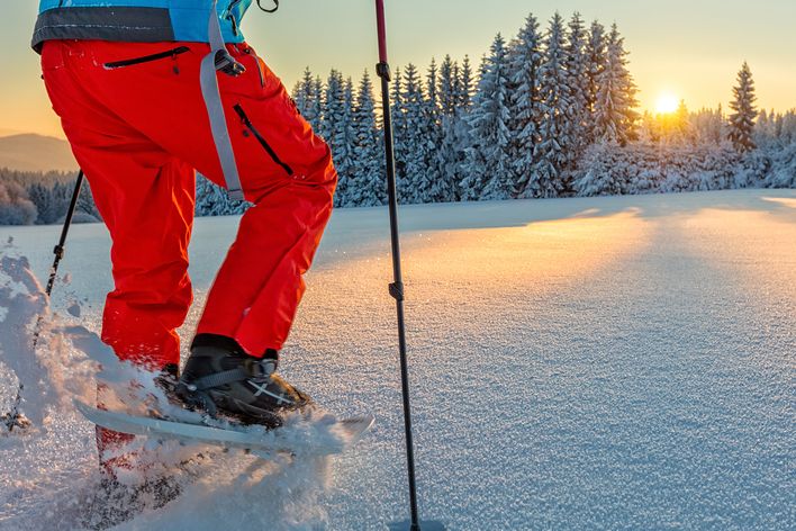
Query: Find the true width of the red snow pants. Answer in cm. Leave out the unit.
Result: 54
Query: Camera distance of the black boot seen at (236,383) (cm)? Leave out the unit.
Result: 203
Query: Quick question, how long is the black boot seen at (236,383) (cm)? Leave out the unit.
Result: 29
